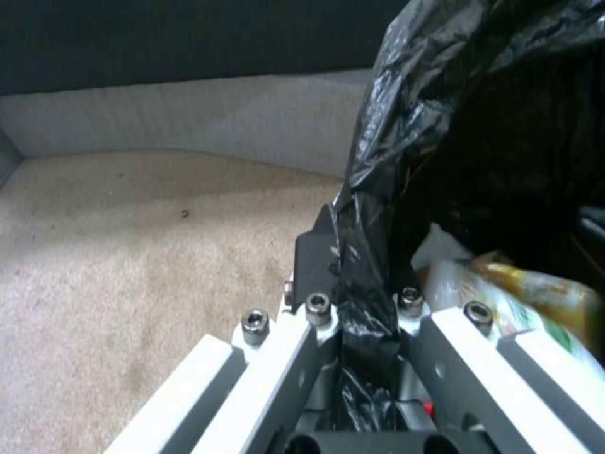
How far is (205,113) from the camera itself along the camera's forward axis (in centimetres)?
60.7

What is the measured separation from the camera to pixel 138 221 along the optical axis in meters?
0.59

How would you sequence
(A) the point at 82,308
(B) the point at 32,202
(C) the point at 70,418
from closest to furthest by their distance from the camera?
1. (C) the point at 70,418
2. (A) the point at 82,308
3. (B) the point at 32,202

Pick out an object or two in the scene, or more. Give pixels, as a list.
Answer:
- black bag (368, 296)

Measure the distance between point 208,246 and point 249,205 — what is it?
0.10 meters

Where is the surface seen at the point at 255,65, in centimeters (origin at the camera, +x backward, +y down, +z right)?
(-47.2, -19.1, -6.8)

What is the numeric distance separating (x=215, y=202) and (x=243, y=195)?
0.06 m

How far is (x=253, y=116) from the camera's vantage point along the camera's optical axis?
57.8 cm

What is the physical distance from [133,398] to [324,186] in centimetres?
41.1

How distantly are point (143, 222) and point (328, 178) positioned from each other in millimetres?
363

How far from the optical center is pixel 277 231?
0.55 m

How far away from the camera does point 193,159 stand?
676mm

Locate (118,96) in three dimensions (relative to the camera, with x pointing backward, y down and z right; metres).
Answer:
(-0.616, -0.204, -0.366)

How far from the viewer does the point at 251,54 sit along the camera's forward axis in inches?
18.10

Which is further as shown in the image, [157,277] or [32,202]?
[32,202]

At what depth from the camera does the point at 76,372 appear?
43.4cm

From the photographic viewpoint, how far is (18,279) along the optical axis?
52.8 centimetres
